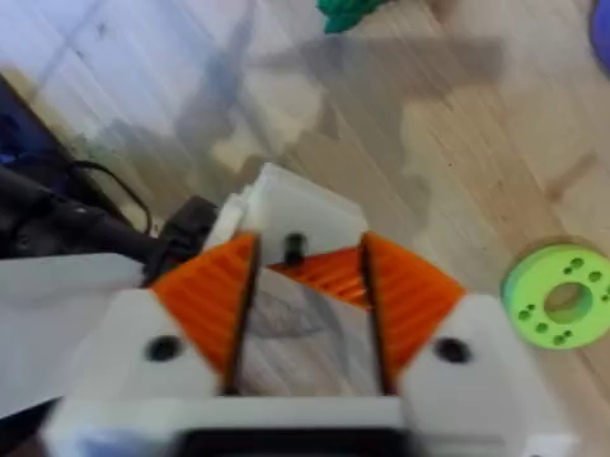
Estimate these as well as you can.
Input: What distance separates the surface at (327, 51) from the camera?
Output: 33.9 cm
Input: What's the depth of the surface at (289, 161) in this frame?
Output: 36.8 cm
Input: is the surface at (585, 38) more distant from the lens than the surface at (352, 314)
Output: no
Input: Find the real distance, not the image one, between the surface at (210, 99) and the surface at (311, 31).
Output: 9.2 cm
